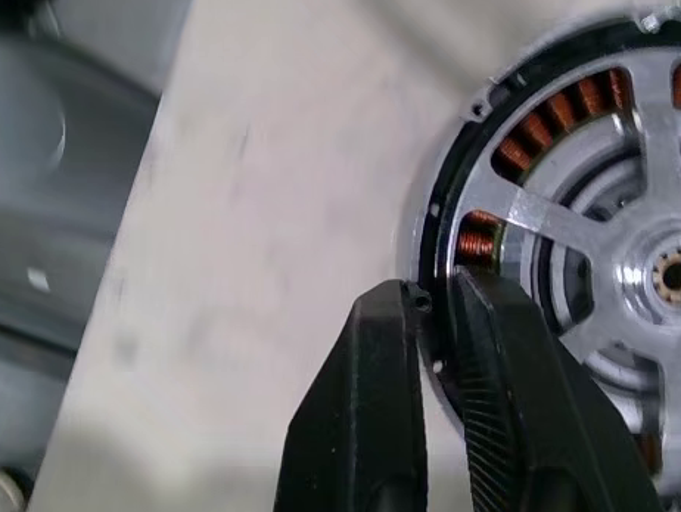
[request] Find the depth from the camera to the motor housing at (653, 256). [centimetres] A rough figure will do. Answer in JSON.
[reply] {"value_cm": 9}
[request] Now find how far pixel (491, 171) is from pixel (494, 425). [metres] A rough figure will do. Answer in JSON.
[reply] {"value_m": 0.04}
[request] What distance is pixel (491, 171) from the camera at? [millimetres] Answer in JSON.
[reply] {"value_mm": 93}
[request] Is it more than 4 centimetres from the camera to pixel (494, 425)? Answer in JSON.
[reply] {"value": true}
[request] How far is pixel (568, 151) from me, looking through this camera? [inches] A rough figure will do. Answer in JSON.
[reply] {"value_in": 4}
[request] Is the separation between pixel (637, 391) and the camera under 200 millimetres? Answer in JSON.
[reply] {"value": true}
